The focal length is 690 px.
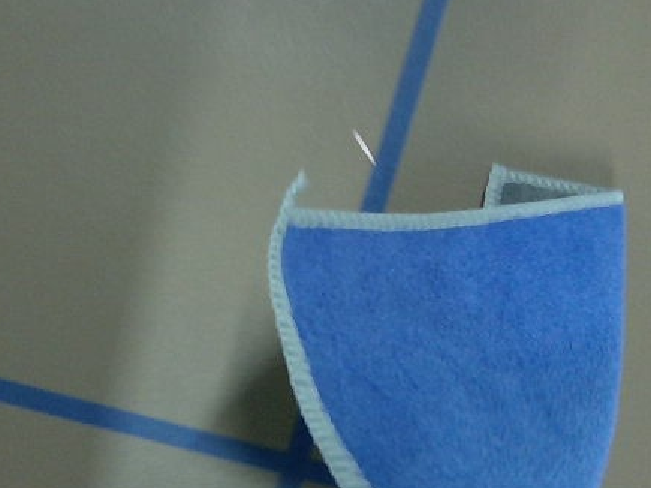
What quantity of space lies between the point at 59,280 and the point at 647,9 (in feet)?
0.893

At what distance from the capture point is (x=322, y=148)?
11.35 inches

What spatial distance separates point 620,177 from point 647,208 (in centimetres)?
1.9

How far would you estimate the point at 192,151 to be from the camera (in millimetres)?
284

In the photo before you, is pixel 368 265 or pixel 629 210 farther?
pixel 629 210

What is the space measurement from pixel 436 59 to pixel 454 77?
11mm

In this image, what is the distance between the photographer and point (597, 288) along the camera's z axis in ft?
0.943

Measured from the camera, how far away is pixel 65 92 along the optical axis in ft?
0.907

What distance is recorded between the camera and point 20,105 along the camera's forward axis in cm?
27.6

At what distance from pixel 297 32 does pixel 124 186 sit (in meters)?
0.095

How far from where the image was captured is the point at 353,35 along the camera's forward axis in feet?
0.930

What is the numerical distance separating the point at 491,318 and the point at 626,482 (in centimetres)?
12.0

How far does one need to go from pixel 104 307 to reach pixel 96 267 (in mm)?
17

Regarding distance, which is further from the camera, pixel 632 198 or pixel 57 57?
pixel 632 198

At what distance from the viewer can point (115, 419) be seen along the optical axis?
11.61 inches

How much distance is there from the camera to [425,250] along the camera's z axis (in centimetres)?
27.8

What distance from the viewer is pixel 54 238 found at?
283 millimetres

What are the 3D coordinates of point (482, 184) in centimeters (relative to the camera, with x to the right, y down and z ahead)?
(6.7, -2.5, 29.5)

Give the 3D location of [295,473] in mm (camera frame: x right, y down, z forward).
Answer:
(-13, 100, 304)

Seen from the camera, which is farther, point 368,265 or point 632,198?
point 632,198

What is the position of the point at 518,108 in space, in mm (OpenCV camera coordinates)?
(82, -58, 293)
